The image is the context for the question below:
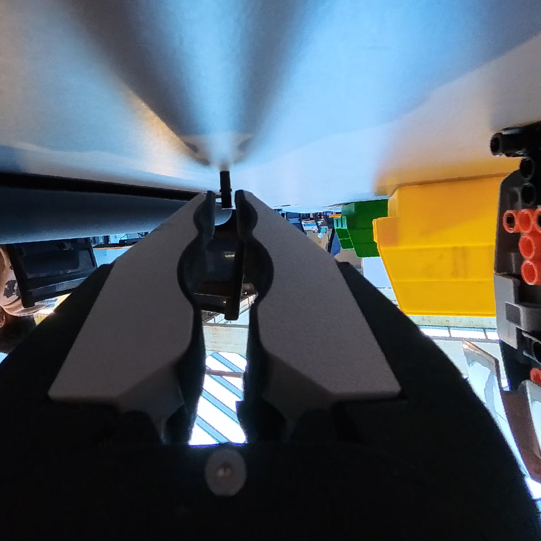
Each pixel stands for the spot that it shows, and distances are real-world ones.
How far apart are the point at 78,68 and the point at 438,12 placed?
1.85 inches

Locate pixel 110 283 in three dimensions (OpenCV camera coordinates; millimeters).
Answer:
(-41, 3, 86)

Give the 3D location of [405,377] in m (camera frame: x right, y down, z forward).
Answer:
(0.025, 0.019, 0.073)

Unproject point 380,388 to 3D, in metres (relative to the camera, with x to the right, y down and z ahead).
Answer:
(0.019, 0.021, 0.071)

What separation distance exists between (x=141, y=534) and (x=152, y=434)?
14 mm

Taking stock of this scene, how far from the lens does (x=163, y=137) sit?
83mm

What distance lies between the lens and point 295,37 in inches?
1.67

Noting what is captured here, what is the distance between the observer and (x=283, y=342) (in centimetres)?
7.6

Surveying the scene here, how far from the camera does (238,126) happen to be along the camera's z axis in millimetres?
80

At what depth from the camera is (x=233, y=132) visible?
86 mm

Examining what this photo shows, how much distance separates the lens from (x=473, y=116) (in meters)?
0.093

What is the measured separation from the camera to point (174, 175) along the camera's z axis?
5.71 inches

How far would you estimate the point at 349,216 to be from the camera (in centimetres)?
65.1

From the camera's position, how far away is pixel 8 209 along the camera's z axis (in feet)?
0.346

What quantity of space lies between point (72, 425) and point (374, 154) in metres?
0.128

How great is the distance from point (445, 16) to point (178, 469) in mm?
69
